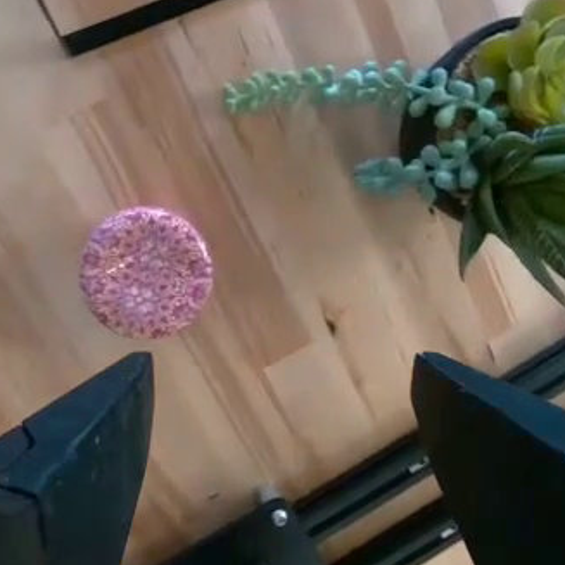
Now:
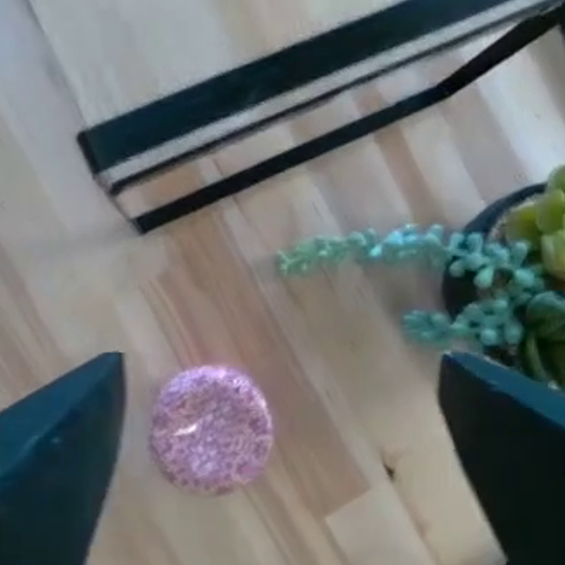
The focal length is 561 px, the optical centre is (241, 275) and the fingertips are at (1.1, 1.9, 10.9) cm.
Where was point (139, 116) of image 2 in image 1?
out of view
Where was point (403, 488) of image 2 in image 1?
[343, 342]
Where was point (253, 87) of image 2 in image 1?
out of view
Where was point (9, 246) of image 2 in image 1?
out of view
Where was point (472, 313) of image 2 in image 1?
[429, 156]
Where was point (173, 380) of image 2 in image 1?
[107, 219]
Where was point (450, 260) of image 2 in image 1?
[410, 98]
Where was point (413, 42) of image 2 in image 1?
out of view
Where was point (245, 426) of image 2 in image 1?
[183, 268]
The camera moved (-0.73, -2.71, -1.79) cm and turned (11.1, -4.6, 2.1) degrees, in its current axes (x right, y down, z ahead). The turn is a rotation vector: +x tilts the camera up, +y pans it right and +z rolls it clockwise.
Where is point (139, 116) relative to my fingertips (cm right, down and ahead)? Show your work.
Match in image 1: out of view, so can't triangulate
Estimated depth ≈ 13.5 cm
Right of the camera = (x − centre x) × depth ÷ focal length = (139 − 241) × 13.5 ÷ 561 = -2.5 cm
Down from the camera = (y − centre y) × depth ÷ focal length = (116 − 275) × 13.5 ÷ 561 = -3.8 cm
From the fingertips = (right, down, depth) − fingertips = (-2.5, -3.8, 13.5) − (1.1, 1.9, 10.9) = (-3.6, -5.7, 2.6) cm
Would the fingertips close on that exact spot? no
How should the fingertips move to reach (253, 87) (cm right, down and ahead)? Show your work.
Match in image 1: out of view, so can't triangulate
Estimated depth ≈ 14.0 cm
Right of the camera = (x − centre x) × depth ÷ focal length = (253 − 241) × 14.0 ÷ 561 = 0.3 cm
Down from the camera = (y − centre y) × depth ÷ focal length = (87 − 275) × 14.0 ÷ 561 = -4.7 cm
From the fingertips = (right, down, depth) − fingertips = (0.3, -4.7, 14.0) − (1.1, 1.9, 10.9) = (-0.8, -6.6, 3.1) cm
Would the fingertips close on that exact spot? no
